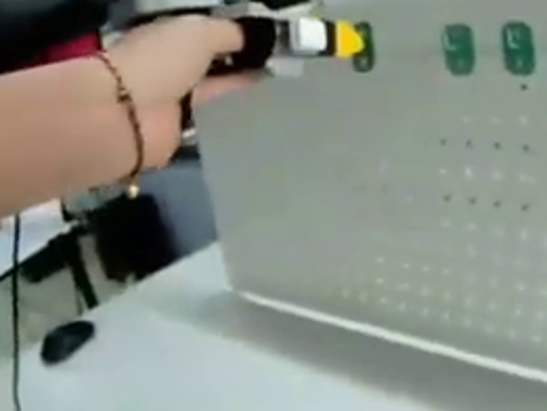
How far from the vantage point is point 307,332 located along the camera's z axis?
1.760 feet

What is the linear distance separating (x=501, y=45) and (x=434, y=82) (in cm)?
7.2

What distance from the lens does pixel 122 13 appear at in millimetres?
236

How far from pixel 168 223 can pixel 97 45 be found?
2.174 m

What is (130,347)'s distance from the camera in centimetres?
57.9

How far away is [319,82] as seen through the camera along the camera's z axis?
0.452 metres

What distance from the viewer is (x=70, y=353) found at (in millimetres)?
583

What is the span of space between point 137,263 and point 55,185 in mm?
2883

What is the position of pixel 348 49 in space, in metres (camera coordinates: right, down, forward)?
(0.054, -0.119, 0.317)

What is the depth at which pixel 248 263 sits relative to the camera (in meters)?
0.628

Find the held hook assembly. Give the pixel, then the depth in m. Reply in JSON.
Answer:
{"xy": [355, 45], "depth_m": 0.323}

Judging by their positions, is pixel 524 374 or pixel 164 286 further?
pixel 164 286

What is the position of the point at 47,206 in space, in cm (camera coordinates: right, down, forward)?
(-49.7, -1.9, 89.4)

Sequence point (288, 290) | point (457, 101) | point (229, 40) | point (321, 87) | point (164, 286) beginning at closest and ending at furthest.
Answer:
point (229, 40)
point (457, 101)
point (321, 87)
point (288, 290)
point (164, 286)

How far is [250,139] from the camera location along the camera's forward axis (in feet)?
1.791

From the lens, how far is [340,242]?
1.642 ft

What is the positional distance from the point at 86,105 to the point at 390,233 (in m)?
0.348

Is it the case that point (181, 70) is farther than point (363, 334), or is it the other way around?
point (363, 334)
